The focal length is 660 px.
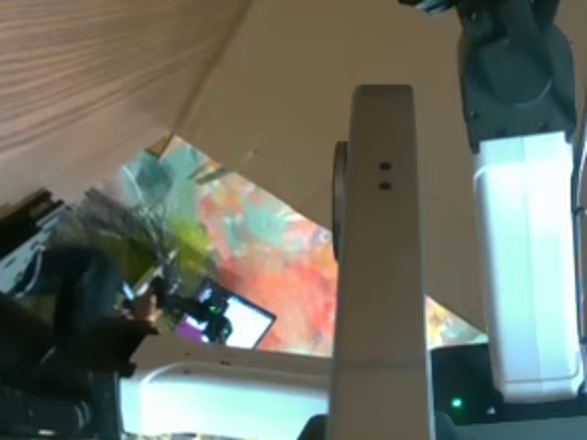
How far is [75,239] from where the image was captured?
2.454 metres

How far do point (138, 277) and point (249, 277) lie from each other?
1.411ft

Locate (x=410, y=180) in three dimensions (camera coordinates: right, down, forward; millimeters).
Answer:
(18, -6, 99)

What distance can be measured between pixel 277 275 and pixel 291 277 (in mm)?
55

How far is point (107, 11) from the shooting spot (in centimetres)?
46.1

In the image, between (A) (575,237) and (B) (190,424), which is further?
(B) (190,424)

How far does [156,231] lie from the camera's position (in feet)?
8.203

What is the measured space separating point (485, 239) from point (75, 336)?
0.304 m

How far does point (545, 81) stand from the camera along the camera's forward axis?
0.316 meters

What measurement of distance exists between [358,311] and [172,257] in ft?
8.368

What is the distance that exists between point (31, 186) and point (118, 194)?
201.7cm

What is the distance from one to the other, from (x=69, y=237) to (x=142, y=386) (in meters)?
2.125

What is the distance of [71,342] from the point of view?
19.29 inches

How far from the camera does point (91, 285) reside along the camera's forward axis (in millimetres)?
1726

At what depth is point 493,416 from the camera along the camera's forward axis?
40.1 cm

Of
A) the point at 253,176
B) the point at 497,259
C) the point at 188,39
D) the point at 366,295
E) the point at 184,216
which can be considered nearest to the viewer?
the point at 366,295

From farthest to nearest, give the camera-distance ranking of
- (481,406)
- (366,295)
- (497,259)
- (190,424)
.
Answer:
(190,424) > (481,406) > (497,259) > (366,295)

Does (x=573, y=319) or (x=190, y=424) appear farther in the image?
(x=190, y=424)

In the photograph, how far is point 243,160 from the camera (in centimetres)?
97.0

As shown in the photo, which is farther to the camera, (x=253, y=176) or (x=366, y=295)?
(x=253, y=176)

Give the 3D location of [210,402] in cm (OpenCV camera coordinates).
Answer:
(-5.4, 12.4, 45.4)

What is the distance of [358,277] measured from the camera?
86 millimetres

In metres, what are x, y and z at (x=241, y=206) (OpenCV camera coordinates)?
(-0.188, -0.049, 2.506)
